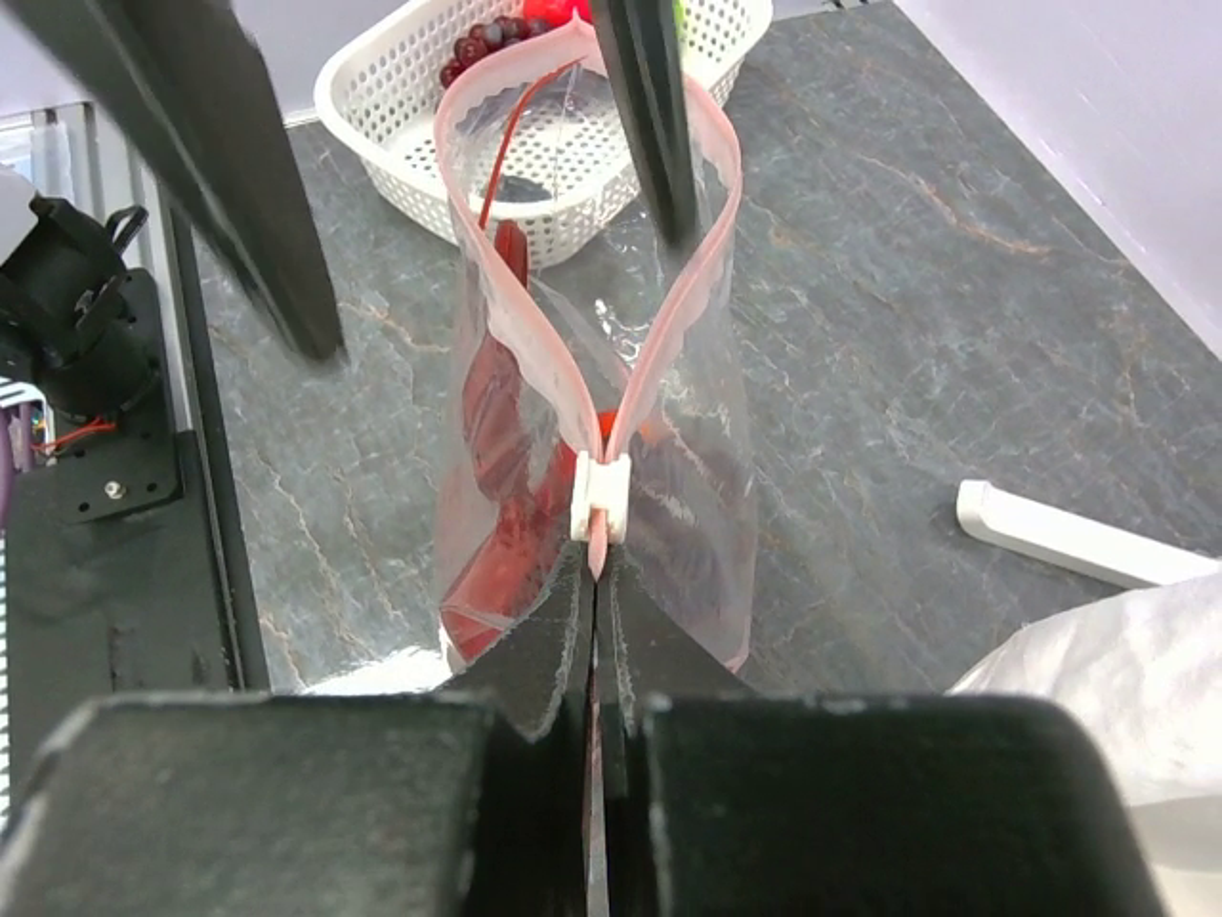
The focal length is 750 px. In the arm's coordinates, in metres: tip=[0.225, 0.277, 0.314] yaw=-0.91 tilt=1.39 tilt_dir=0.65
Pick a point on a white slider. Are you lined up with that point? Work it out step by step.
White slider: at (602, 493)
Going straight down, the gripper lands at: (597, 564)
Offset right in the picture ≈ 0.000 m
Offset up in the picture ≈ 0.003 m
Picture right, in the arm's axes = (cos(yaw), sin(yaw)) = (cos(-0.91), sin(-0.91)) = (0.614, -0.790)
Picture up, in the arm's axes = (-sin(yaw), cos(yaw)) = (0.790, 0.614)
Move = offset right × picture right + offset up × picture up = 0.000 × (0.614, -0.790) + 0.003 × (0.790, 0.614) = (0.002, 0.002) m
New position = tip + move = (0.225, 0.277) + (0.002, 0.002) = (0.227, 0.279) m
Length of the move = √(0.002² + 0.002²) = 0.003 m
Lined up (within 0.02 m)? 0.003 < 0.02, so yes
